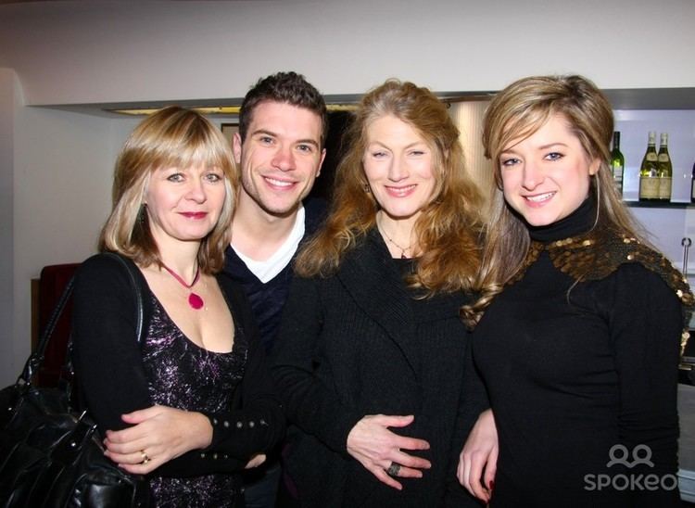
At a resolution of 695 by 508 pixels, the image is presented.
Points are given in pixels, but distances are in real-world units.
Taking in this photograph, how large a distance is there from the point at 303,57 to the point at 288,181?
1610 millimetres

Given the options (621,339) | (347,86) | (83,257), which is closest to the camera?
(621,339)

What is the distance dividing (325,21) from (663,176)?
2272mm

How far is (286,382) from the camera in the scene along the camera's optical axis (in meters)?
1.77

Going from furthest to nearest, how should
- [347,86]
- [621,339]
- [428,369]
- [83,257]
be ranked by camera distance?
1. [83,257]
2. [347,86]
3. [428,369]
4. [621,339]

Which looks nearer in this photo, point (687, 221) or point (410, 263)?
point (410, 263)

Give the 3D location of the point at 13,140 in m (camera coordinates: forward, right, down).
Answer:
(4.17, -2.32, -0.79)

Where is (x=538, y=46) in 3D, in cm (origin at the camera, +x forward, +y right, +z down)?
(303, 97, -104)

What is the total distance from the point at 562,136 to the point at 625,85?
70.4 inches

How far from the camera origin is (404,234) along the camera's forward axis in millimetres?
1931

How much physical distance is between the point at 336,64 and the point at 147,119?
197 centimetres

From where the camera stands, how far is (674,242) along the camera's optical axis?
12.6 ft

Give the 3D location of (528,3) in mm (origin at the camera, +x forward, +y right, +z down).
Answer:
(3018, 910, -1259)

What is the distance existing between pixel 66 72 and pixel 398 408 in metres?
3.58

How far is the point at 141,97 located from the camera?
12.7 ft

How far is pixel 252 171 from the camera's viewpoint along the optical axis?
2137mm

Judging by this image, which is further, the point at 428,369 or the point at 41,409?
the point at 428,369

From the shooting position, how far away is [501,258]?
1.74 metres

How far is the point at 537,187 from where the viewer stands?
4.83 feet

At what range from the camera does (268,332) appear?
2.12 m

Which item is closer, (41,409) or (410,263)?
(41,409)

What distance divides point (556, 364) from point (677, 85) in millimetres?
2138

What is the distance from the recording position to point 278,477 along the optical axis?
232cm
